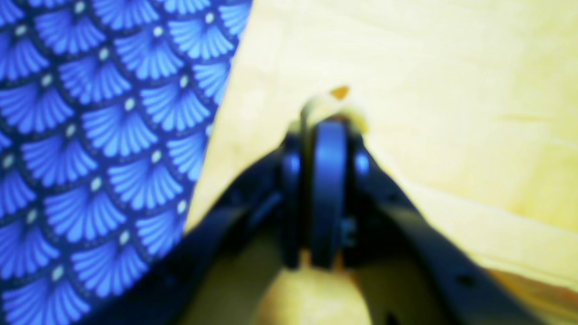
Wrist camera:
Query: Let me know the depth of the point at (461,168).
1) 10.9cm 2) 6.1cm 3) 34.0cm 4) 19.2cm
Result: 4) 19.2cm
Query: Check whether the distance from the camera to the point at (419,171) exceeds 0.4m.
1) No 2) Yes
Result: 1) No
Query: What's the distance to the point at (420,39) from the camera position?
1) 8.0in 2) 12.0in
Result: 1) 8.0in
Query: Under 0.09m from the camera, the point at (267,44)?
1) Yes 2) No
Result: 2) No
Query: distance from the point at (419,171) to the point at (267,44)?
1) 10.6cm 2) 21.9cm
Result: 1) 10.6cm
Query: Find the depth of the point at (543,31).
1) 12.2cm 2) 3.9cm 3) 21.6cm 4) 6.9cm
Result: 3) 21.6cm
